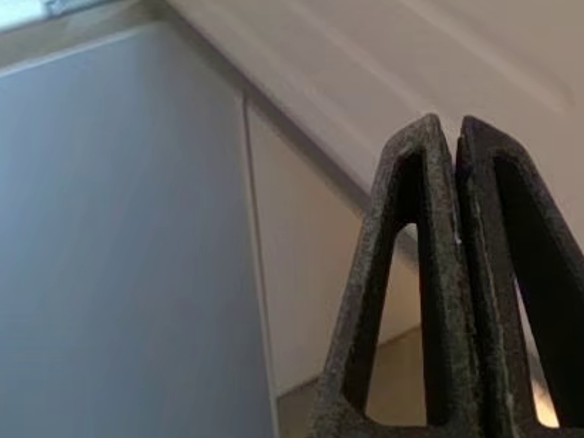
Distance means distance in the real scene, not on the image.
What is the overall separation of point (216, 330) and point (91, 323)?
0.160 metres

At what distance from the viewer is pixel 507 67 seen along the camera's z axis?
40.0 centimetres

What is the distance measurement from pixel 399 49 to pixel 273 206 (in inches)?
22.35

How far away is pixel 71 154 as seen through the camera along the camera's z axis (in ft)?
2.759

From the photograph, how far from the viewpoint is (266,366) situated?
1.168m

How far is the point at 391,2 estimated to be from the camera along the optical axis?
462mm

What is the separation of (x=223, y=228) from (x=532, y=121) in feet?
2.029

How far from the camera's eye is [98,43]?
792mm

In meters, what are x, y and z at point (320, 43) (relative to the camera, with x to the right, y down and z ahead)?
(0.016, -0.105, 0.545)

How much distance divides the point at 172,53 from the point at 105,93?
0.068 meters

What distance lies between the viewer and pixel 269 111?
650 millimetres

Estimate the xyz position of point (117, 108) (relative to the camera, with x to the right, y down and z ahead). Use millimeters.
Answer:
(-155, -99, 835)

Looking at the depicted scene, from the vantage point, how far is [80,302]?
37.28 inches

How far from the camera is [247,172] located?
0.968 meters

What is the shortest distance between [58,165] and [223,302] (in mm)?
289

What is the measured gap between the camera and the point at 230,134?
36.21 inches

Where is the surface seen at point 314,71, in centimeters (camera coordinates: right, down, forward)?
(1.4, -9.1, 56.6)

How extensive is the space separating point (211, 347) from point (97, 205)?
0.276 meters
